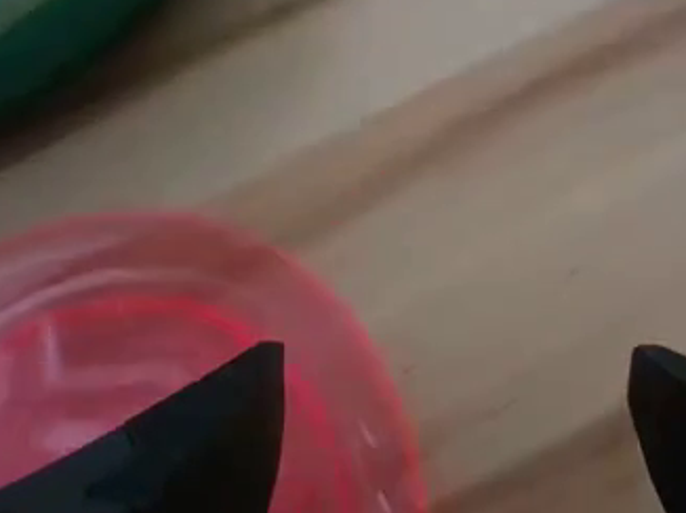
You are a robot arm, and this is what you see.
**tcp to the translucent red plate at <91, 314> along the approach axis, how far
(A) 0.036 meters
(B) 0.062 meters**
(B)

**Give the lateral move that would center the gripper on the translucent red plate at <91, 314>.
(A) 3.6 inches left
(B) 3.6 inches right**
(A)

